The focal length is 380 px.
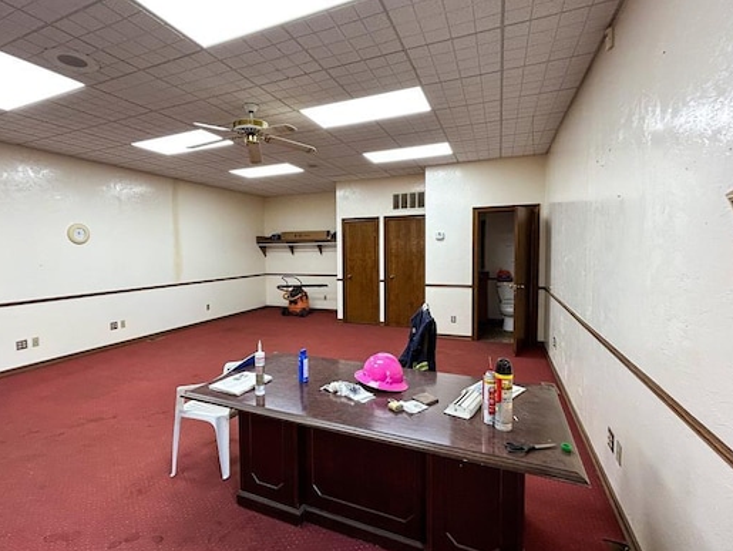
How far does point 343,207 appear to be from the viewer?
7224 mm

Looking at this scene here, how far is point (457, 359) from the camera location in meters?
4.96

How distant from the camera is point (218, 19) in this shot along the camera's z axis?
80.9 inches

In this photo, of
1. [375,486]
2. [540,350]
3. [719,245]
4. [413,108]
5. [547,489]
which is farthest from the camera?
[540,350]

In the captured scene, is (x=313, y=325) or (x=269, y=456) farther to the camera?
(x=313, y=325)

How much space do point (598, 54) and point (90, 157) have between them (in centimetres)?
567

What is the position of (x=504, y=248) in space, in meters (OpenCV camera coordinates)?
(2.43, -0.49, 7.05)

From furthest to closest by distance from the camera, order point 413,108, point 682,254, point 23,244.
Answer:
point 23,244 → point 413,108 → point 682,254

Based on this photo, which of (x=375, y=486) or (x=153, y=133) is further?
(x=153, y=133)

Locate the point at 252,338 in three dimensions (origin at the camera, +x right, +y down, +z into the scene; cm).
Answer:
(-192, 104, 612)

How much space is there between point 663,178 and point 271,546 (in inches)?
93.5

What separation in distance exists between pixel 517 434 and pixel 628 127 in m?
1.62

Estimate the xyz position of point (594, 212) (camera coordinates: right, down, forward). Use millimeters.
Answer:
(1522, -427, 2711)

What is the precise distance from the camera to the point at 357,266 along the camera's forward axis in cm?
727

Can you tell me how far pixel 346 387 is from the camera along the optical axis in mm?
1941

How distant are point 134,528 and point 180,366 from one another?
9.39ft

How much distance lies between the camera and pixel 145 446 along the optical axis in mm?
2676

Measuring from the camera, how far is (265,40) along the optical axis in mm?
2257

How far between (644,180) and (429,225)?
440 centimetres

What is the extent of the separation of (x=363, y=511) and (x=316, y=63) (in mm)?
2758

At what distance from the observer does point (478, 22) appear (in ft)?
7.28

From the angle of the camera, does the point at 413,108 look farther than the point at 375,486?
Yes

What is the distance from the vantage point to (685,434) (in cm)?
140
